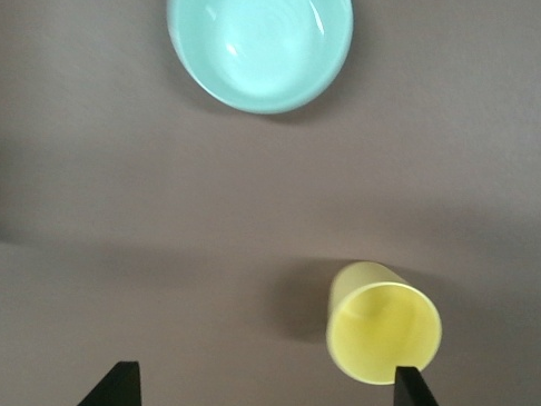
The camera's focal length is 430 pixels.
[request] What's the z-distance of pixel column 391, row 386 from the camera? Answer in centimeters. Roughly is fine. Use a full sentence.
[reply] Looking through the camera, pixel column 391, row 386 is about 38 centimeters away.
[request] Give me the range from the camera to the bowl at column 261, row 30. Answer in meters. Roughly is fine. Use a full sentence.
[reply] Looking through the camera, the bowl at column 261, row 30 is about 0.33 meters away.
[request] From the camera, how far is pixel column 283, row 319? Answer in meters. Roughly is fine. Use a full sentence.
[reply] The camera sees pixel column 283, row 319 at a depth of 0.37 meters.
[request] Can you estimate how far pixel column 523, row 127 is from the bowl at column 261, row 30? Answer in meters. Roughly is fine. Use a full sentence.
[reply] The Euclidean distance from the bowl at column 261, row 30 to pixel column 523, row 127 measures 0.22 meters.
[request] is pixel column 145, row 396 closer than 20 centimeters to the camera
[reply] no
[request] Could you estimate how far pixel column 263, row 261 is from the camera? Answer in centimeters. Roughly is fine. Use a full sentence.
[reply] Seen from the camera, pixel column 263, row 261 lies at a depth of 37 centimeters.
